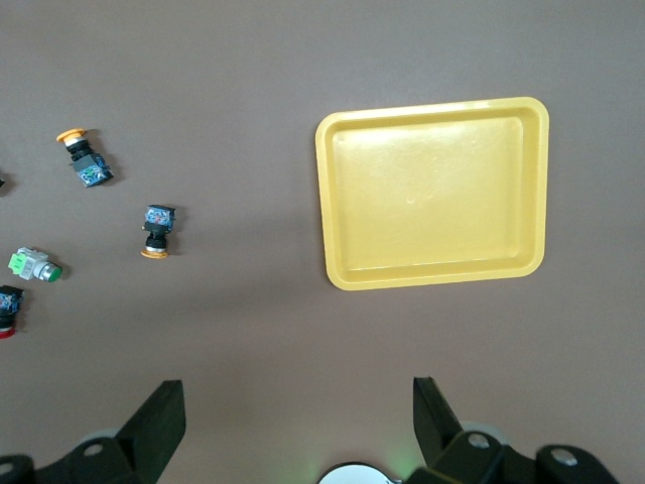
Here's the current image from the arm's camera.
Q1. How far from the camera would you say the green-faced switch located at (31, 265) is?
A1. 0.591m.

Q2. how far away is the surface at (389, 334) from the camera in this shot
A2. 0.646m.

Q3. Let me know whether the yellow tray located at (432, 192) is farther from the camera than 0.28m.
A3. Yes.

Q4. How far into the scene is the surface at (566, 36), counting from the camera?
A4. 0.549m.

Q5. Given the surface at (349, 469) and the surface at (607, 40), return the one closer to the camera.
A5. The surface at (607, 40).

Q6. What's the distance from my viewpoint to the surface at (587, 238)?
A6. 0.611m.

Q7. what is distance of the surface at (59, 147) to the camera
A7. 0.581m.

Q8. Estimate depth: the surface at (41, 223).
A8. 0.605m.

